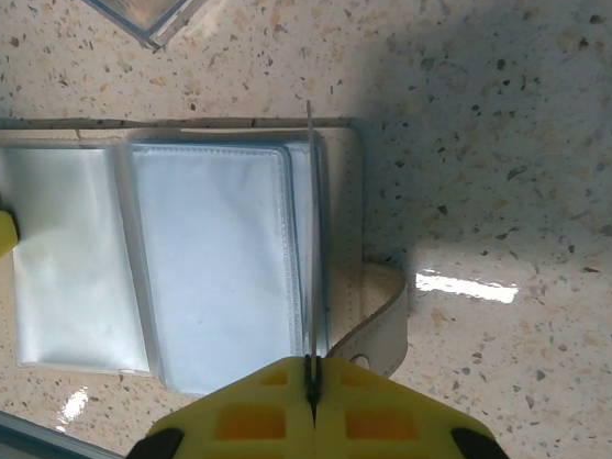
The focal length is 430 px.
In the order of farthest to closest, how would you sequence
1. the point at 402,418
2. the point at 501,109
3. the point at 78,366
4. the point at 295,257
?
the point at 78,366, the point at 295,257, the point at 501,109, the point at 402,418

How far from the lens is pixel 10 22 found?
0.153 meters

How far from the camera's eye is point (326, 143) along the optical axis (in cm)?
12.7

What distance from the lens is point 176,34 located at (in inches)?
5.21

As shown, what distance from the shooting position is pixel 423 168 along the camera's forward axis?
0.394 feet

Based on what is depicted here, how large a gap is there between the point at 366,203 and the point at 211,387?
3.65 inches

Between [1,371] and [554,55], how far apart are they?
27.9 centimetres

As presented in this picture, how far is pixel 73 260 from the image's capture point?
17.1cm

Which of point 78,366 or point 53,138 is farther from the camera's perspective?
point 78,366

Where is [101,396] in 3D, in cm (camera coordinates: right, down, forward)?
(-9.7, 7.9, 20.4)

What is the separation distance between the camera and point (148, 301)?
162 mm

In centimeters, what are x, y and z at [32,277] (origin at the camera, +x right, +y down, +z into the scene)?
(-11.6, 2.0, 18.1)

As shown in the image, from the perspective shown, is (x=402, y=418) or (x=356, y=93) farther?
(x=356, y=93)

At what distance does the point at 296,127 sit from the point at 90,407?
0.175 m

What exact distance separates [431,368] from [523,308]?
0.116 feet

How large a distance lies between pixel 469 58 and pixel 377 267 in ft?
0.210

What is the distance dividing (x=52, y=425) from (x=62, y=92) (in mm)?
175

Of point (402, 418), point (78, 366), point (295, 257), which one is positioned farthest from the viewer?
point (78, 366)

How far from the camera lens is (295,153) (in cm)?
12.9

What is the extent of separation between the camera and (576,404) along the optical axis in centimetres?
12.7

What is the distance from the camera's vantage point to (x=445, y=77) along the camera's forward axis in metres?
0.111

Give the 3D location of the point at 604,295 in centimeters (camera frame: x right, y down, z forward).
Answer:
(8.1, 1.8, 11.4)

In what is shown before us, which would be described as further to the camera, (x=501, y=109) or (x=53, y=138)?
(x=53, y=138)
